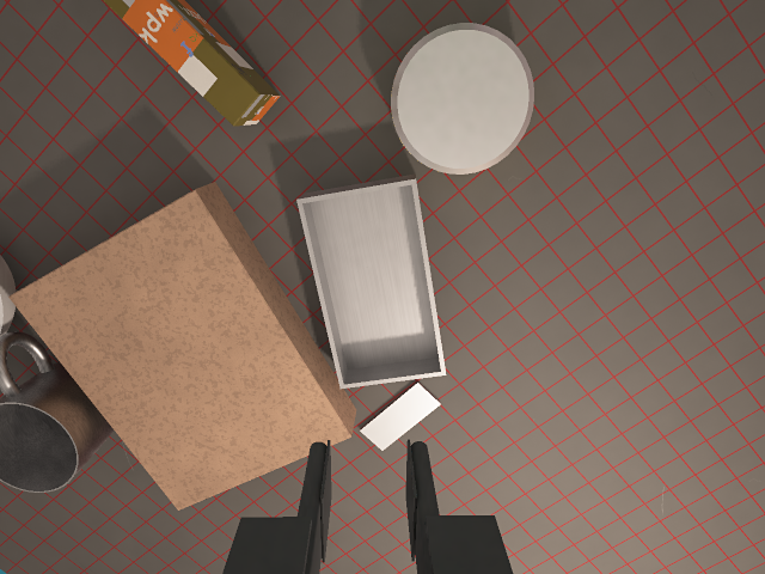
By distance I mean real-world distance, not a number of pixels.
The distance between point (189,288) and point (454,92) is 8.4 inches.
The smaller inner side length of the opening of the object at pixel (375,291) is 2.8 inches.
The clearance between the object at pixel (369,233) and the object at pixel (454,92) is 0.4 inches.
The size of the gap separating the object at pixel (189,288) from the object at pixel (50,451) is 0.2 inches.
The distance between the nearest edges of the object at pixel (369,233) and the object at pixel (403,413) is 0.6 inches.
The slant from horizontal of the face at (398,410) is 0°.
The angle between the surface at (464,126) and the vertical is 90°.
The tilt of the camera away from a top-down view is 20°.
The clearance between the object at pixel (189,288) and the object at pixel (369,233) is 0.3 inches.
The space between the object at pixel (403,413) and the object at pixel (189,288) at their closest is 0.6 inches.
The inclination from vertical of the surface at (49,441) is 2°.
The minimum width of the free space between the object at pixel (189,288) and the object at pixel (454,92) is 5.1 inches.
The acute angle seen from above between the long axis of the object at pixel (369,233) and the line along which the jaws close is 79°.
